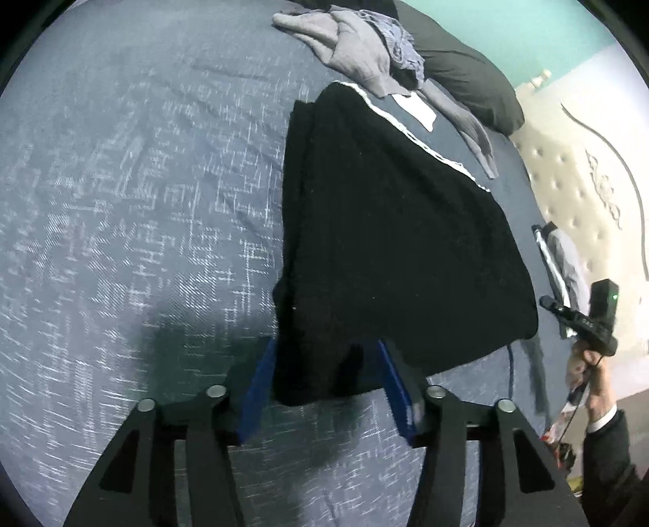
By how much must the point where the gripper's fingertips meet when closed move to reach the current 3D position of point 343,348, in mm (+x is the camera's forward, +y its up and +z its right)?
(24, -11, 11)

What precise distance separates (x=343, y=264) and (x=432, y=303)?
9.8 cm

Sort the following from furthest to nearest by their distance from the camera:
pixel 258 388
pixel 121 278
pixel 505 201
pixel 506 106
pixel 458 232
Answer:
pixel 506 106 > pixel 505 201 > pixel 458 232 > pixel 121 278 > pixel 258 388

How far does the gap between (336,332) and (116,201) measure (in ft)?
0.547

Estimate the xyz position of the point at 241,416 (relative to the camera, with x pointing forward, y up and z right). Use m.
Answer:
(0.063, -0.042, -0.025)

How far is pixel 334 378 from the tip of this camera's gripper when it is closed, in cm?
3.4

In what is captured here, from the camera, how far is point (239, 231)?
152 millimetres

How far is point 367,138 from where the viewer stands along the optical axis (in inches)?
8.81

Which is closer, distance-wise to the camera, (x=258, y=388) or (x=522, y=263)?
(x=258, y=388)

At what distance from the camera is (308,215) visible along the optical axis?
169 millimetres

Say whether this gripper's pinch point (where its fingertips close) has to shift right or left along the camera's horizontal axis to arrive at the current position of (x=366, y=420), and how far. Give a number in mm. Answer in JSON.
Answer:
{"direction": "right", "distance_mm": 30}

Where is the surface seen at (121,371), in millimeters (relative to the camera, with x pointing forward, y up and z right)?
(92, -51, -108)

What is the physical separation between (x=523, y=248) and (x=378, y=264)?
573 millimetres

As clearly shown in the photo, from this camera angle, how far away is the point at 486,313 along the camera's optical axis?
257mm

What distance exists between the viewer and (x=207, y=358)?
0.124 m

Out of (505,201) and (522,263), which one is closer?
(522,263)

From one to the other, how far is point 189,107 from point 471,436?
27.2 centimetres

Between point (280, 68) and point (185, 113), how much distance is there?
0.162 meters

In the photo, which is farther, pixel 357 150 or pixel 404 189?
pixel 404 189

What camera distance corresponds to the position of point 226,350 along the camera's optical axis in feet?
0.431

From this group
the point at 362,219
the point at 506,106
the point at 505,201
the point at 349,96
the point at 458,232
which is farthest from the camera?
the point at 506,106

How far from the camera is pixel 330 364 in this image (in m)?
0.148

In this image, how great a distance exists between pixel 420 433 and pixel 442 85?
3.468ft

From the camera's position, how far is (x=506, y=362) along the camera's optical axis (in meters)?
0.293

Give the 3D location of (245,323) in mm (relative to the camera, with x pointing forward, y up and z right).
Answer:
(142, -28, -48)

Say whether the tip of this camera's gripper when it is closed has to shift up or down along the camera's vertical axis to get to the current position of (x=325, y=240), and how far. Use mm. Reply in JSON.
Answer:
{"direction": "up", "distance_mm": 59}

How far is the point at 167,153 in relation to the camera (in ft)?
0.441
